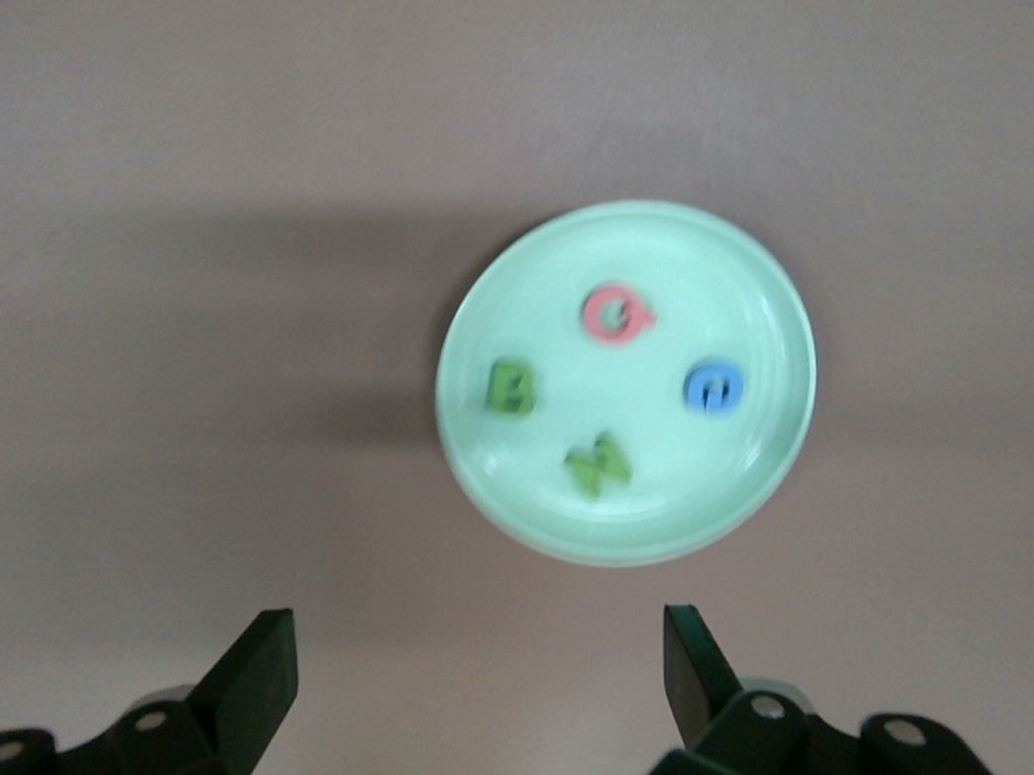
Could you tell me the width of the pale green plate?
about 19.7 centimeters
